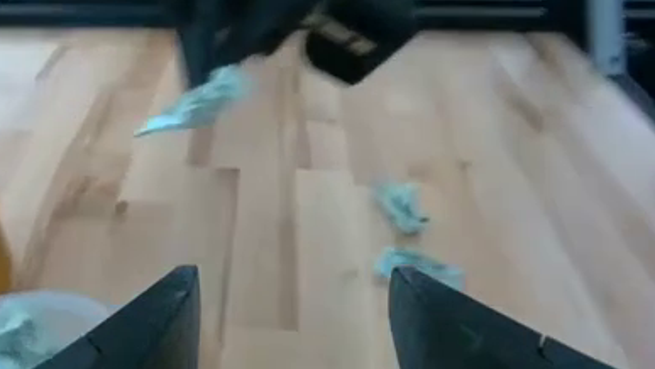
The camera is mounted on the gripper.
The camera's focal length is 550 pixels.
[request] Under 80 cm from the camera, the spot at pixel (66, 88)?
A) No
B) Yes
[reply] B)
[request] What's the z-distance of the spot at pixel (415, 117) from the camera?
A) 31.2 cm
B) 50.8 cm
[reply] B)
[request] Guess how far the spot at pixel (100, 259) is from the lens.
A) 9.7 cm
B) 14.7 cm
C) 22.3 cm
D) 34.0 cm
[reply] D)
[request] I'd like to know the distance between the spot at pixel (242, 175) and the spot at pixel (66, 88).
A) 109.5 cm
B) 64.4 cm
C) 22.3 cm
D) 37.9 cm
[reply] C)
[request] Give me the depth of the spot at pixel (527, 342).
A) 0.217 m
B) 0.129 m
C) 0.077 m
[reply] C)
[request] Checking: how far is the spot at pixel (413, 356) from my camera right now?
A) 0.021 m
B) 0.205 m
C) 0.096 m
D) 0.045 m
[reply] C)
